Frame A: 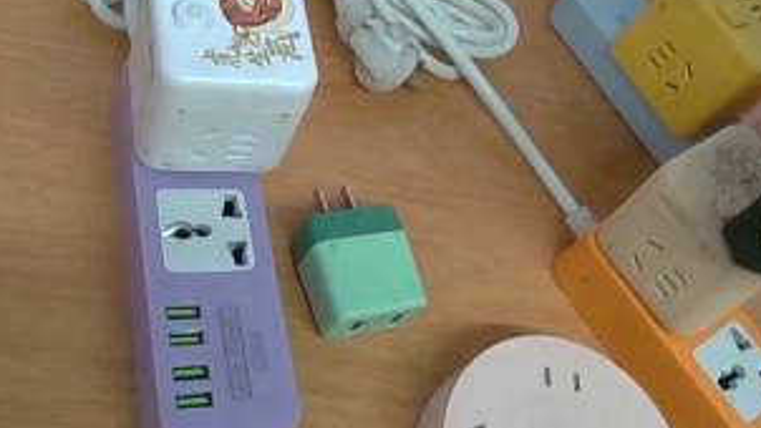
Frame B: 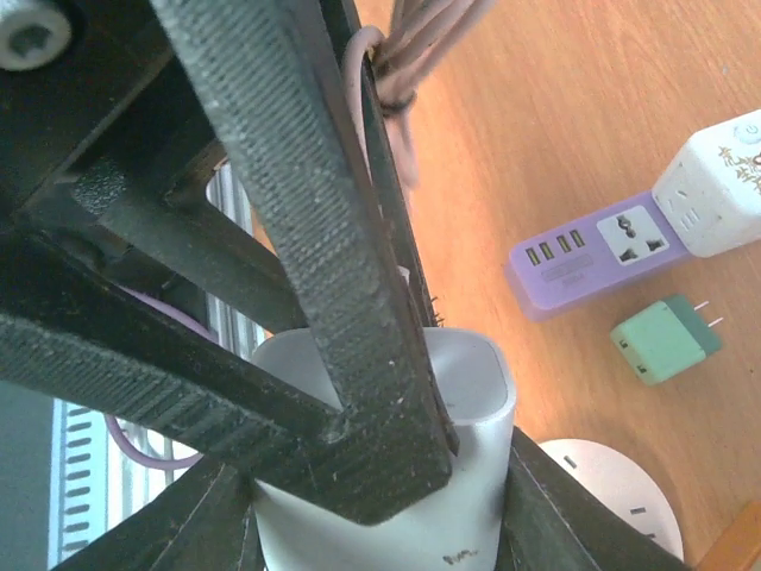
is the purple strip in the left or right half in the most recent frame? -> right
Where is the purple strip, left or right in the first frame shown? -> left
